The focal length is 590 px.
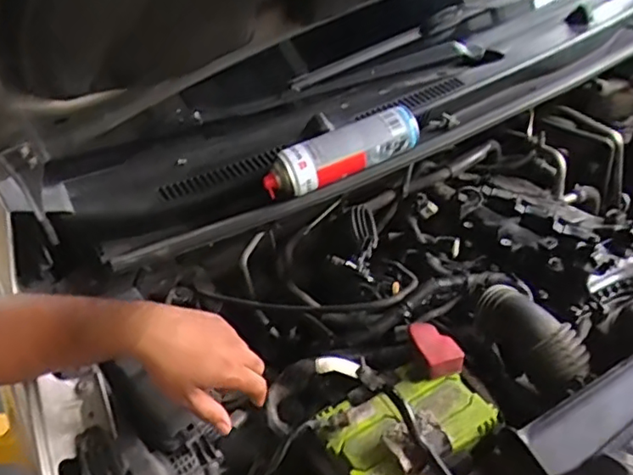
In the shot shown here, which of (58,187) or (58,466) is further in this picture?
(58,187)

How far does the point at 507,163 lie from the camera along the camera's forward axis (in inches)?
44.89

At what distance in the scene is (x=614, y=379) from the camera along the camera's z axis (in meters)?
0.66

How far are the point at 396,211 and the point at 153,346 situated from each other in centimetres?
56.1

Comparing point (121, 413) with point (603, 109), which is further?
point (603, 109)

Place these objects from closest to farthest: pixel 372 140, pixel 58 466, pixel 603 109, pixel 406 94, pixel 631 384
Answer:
1. pixel 58 466
2. pixel 631 384
3. pixel 372 140
4. pixel 406 94
5. pixel 603 109

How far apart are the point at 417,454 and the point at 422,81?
627 millimetres

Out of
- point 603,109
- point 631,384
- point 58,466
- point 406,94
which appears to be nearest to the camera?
point 58,466

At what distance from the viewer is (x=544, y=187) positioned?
1.11 metres

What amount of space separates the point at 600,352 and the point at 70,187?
0.73 m

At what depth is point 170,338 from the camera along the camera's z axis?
21.50 inches

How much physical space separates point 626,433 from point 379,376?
0.27 meters

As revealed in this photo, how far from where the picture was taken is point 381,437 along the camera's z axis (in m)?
0.67

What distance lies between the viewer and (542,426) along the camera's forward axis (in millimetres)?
614

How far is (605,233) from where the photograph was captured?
36.14 inches

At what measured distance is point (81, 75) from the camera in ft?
1.98

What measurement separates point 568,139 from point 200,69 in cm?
79.7

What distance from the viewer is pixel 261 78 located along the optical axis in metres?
0.93

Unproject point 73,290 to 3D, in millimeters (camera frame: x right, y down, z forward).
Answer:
(-327, 71, 792)

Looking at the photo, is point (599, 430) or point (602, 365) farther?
point (602, 365)

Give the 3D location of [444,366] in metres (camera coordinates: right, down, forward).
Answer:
(0.153, 0.155, 0.708)

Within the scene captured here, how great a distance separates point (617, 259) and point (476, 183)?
12.12 inches

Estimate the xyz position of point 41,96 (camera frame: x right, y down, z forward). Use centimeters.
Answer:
(-28.0, -14.4, 60.0)
